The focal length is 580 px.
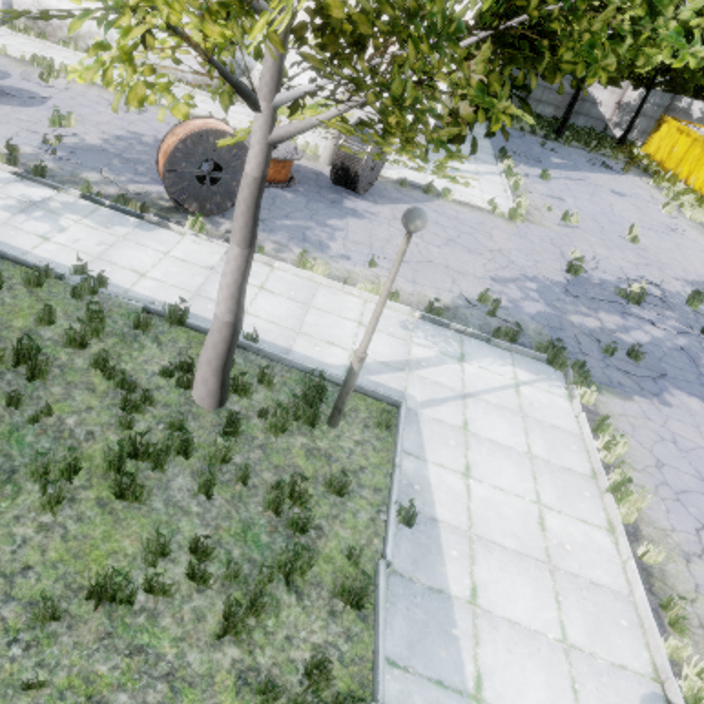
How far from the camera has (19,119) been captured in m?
14.1

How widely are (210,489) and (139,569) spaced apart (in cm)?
116

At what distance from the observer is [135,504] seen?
6532 mm

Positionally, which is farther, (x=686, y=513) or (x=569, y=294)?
(x=569, y=294)

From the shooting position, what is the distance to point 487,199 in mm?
20762

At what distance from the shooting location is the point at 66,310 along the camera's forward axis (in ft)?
28.4

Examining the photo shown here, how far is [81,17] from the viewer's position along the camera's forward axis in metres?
4.04

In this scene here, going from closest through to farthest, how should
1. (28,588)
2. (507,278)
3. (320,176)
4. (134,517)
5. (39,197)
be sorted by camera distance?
(28,588), (134,517), (39,197), (507,278), (320,176)

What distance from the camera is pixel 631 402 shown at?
12.2 metres

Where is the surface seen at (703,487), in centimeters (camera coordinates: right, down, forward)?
(541, 203, 1061)

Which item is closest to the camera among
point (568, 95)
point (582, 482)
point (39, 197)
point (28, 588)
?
point (28, 588)

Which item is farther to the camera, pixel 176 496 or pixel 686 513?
pixel 686 513

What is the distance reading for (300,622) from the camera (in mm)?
6237

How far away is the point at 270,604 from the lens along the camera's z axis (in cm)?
610

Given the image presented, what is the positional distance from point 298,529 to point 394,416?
2.86 m

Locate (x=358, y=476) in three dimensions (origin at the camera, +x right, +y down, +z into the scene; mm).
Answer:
(19, 1596, 8098)

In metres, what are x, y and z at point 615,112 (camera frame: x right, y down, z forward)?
(17.97, -16.84, 41.89)

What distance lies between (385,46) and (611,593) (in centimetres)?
696

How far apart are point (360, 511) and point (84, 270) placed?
18.3 ft

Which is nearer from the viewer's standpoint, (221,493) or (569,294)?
(221,493)

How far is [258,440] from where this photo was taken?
7.96 meters

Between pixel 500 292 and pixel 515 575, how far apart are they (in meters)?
8.02

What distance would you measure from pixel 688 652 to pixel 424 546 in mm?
2932
